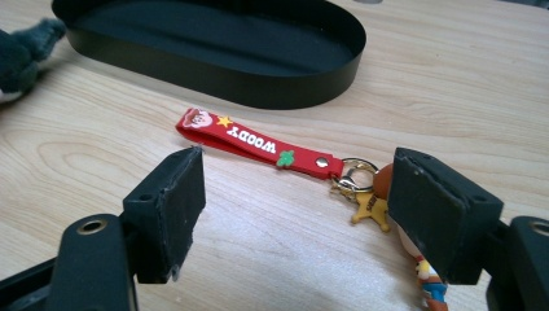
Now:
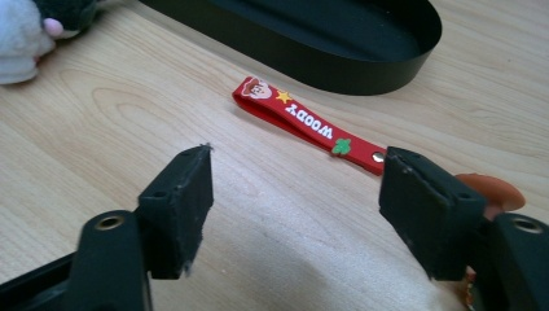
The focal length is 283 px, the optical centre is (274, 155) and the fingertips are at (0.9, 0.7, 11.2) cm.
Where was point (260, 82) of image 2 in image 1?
[201, 111]
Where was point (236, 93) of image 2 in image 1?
[179, 126]
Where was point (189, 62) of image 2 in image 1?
[135, 104]
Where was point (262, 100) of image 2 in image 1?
[203, 128]
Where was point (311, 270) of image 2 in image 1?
[266, 282]
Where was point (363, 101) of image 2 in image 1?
[304, 113]
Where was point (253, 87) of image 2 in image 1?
[193, 117]
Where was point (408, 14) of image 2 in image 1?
[338, 28]
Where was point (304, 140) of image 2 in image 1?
[249, 158]
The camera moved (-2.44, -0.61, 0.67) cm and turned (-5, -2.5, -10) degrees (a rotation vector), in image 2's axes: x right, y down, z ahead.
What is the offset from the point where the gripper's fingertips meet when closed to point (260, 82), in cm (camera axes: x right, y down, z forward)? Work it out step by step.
In image 1: (201, 111)
Lens distortion: small
Corrected for the turn = (201, 111) rotated by (5, 2.5, 10) degrees = (224, 75)
Shift in x = 224 - 260 = -36 px
Pixels from centre = 224 - 274 = -50 px
Depth = (focal length * move right - pixels from centre * move ahead) / shift = (283 * (-2.44) - (-50) * 0.67) / (-36) = (-690.52 - (-33.5)) / (-36) = -657.02 / (-36) = 18.3 cm
Right of the camera = (x - centre x) * depth / focal length = (260 - 274) * 18.3 / 283 = -0.9 cm
Down from the camera = (y - centre y) * depth / focal length = (82 - 155) * 18.3 / 283 = -4.7 cm
From the fingertips = (right, down, depth) - fingertips = (-0.9, -4.7, 18.3) - (0.9, 0.7, 11.2) = (-1.8, -5.4, 7.1) cm
Is that point where the fingertips would close? no
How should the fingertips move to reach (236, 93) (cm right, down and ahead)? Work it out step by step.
In image 1: (179, 126)
Lens distortion: small
Corrected for the turn = (179, 126) rotated by (5, 2.5, 10) degrees = (200, 86)
Shift in x = 200 - 236 = -36 px
Pixels from centre = 200 - 274 = -74 px
Depth = (focal length * move right - pixels from centre * move ahead) / shift = (283 * (-2.44) - (-74) * 0.67) / (-36) = (-690.52 - (-49.58)) / (-36) = -640.94 / (-36) = 17.8 cm
Right of the camera = (x - centre x) * depth / focal length = (236 - 274) * 17.8 / 283 = -2.4 cm
Down from the camera = (y - centre y) * depth / focal length = (93 - 155) * 17.8 / 283 = -3.9 cm
From the fingertips = (right, down, depth) - fingertips = (-2.4, -3.9, 17.8) - (0.9, 0.7, 11.2) = (-3.3, -4.6, 6.6) cm
Is that point where the fingertips would close? no
